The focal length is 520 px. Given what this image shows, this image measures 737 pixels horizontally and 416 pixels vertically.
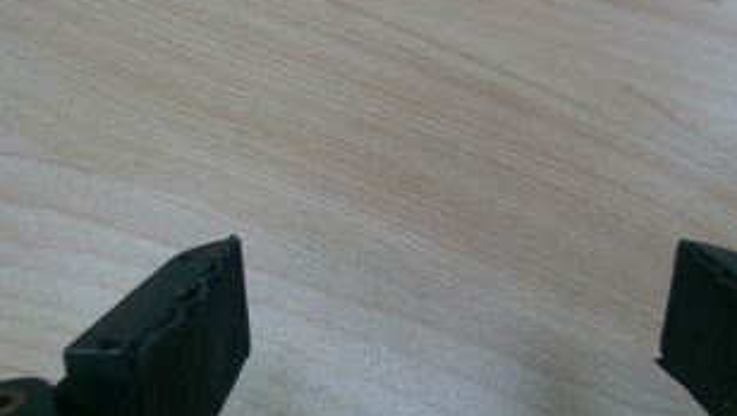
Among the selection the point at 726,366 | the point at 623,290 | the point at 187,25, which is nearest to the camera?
the point at 726,366

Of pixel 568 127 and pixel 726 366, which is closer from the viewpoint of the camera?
pixel 726 366

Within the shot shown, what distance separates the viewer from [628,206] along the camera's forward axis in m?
0.144

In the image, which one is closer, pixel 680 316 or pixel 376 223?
pixel 680 316

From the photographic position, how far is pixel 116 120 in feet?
0.521

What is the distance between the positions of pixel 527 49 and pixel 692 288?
0.114 metres

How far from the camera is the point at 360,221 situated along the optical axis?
142mm

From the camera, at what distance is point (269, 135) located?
6.14 inches

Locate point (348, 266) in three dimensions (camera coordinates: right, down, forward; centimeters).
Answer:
(-0.5, 1.5, 13.5)

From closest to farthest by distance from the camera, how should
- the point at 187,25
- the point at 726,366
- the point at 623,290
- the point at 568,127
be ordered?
the point at 726,366, the point at 623,290, the point at 568,127, the point at 187,25

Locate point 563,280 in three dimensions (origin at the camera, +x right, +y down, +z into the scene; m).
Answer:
(0.051, 0.019, 0.133)

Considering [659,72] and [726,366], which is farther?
[659,72]

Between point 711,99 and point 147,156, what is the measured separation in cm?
17.6

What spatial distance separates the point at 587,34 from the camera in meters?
0.176

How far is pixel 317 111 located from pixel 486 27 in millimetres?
67

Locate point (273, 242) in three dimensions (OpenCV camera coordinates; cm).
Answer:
(-2.5, 0.9, 13.9)

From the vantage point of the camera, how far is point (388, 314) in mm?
129

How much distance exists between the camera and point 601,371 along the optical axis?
12.1 centimetres

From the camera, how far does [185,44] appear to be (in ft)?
0.569

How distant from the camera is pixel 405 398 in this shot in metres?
0.119

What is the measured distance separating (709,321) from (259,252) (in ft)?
0.335

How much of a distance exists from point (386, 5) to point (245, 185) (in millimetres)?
83
